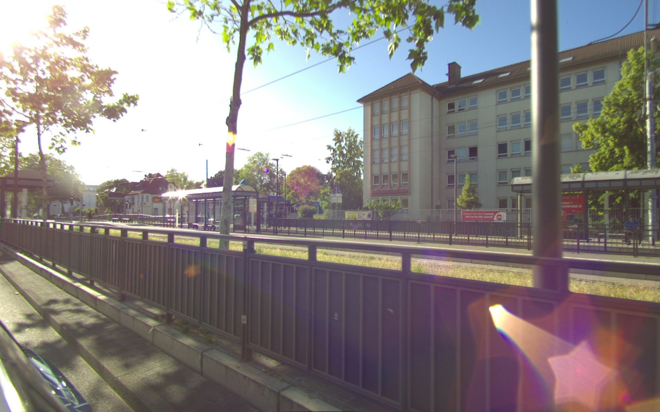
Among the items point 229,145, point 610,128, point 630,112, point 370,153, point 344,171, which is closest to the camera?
point 229,145

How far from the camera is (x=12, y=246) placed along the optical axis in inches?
448

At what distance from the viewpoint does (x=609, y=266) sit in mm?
8406

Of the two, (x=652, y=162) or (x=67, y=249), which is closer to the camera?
(x=67, y=249)

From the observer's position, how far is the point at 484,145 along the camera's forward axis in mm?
42710

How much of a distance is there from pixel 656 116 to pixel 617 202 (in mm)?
6310

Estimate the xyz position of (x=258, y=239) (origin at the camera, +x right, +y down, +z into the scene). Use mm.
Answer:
(-3456, 1748, 17813)

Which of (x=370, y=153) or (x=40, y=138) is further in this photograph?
(x=370, y=153)

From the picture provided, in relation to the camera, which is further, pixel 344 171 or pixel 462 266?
pixel 344 171

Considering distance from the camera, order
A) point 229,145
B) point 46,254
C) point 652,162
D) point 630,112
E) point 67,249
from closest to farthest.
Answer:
1. point 229,145
2. point 67,249
3. point 46,254
4. point 652,162
5. point 630,112

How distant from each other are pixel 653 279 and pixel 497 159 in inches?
1459

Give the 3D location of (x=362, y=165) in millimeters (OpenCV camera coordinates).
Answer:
(5284, -5365, 48152)

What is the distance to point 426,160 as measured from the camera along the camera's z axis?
144 feet

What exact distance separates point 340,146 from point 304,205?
37.7 ft

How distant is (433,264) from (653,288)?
181 inches

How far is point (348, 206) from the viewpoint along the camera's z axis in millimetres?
52847

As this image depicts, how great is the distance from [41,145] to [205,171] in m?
58.0

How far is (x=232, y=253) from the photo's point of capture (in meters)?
13.6

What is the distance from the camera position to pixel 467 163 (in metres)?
44.1

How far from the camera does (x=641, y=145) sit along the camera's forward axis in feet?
85.6

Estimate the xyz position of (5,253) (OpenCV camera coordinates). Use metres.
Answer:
(-10.66, 1.60, 11.43)

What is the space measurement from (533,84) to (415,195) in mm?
42395

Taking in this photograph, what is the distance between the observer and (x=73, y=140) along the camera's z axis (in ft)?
35.5
